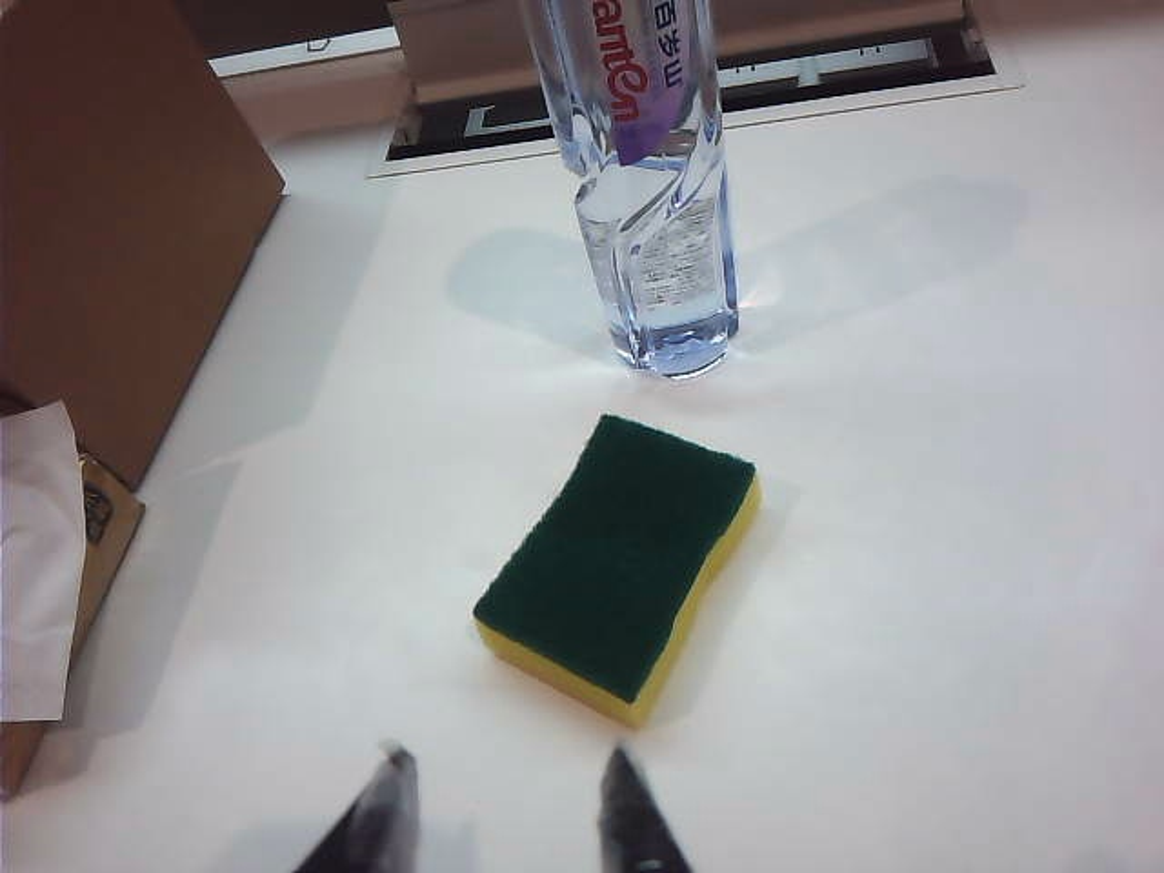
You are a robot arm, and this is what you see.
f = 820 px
What's the overall length of the yellow sponge in cm? Answer in JSON.
Answer:
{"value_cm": 10.6}
What gripper opening do I need for the yellow sponge in cm? Answer in JSON.
Answer:
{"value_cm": 6.8}
